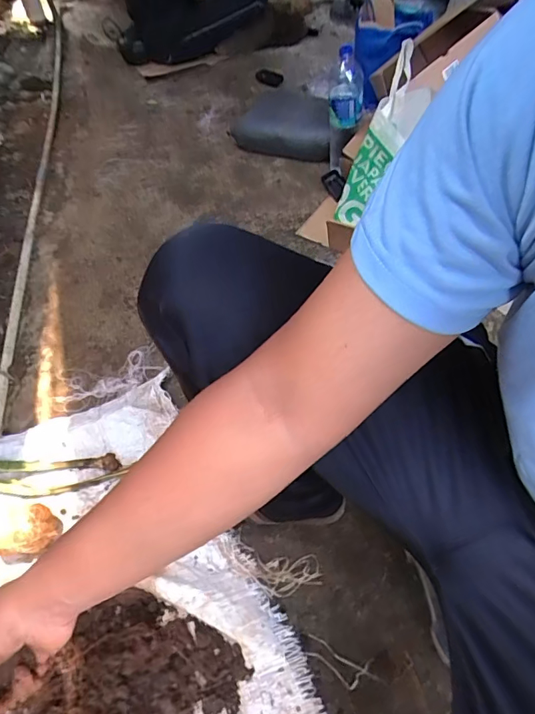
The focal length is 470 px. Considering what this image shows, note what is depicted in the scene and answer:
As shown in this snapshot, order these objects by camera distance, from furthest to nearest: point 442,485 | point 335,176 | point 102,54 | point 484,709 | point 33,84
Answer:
point 102,54 > point 33,84 > point 335,176 > point 442,485 > point 484,709

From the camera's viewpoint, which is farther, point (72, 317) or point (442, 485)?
point (72, 317)

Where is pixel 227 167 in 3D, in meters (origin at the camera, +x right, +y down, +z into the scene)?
(-0.107, -0.514, 1.265)

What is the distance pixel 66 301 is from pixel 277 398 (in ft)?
2.968

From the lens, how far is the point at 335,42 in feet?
5.391

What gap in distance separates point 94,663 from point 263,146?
1.179 metres

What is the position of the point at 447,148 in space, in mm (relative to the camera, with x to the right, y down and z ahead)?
(93, -108, 241)

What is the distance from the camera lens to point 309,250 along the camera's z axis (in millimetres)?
1088

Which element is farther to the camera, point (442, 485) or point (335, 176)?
point (335, 176)

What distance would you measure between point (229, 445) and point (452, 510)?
21.0 centimetres

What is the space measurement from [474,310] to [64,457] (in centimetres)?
77.8

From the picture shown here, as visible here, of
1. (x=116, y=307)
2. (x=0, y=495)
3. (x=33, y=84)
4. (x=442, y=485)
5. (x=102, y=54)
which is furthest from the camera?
(x=102, y=54)

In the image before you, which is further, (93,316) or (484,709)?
(93,316)

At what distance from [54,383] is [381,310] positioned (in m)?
0.842

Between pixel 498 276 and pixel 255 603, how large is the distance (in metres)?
0.591

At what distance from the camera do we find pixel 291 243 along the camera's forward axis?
43.22 inches

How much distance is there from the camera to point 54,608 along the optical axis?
0.380 m

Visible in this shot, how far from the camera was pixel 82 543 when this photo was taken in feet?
1.198

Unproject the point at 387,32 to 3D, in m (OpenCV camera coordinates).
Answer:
(0.335, -0.904, 1.303)

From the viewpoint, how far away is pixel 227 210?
1.111 meters

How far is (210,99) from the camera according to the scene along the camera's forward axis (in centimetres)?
140.5

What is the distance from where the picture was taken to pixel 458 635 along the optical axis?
375 mm

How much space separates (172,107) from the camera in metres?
1.452
